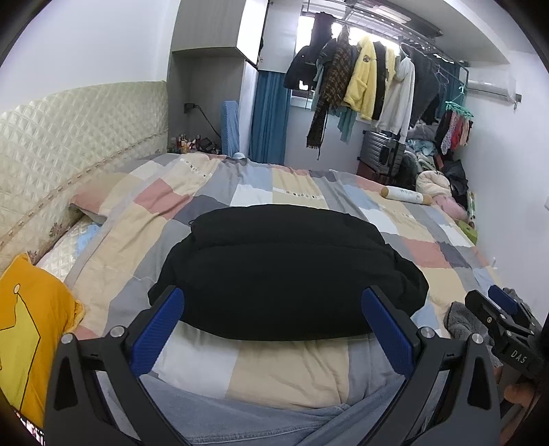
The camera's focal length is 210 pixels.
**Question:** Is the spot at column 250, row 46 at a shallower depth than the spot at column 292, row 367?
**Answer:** no

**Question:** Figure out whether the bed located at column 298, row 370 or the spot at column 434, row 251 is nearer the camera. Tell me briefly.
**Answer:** Should be the bed located at column 298, row 370.

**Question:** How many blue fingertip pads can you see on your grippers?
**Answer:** I can see two blue pads.

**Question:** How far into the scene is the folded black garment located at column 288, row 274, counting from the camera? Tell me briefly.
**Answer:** 0.335 m, roughly.

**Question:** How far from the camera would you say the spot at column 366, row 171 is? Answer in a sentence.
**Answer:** It's about 2.201 m away.

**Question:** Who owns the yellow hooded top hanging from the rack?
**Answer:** I can't tell from the photo who owns it.

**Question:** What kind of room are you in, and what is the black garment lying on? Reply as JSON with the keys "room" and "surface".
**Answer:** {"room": "bedroom", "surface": "bed with a multicoloured patterned cover"}

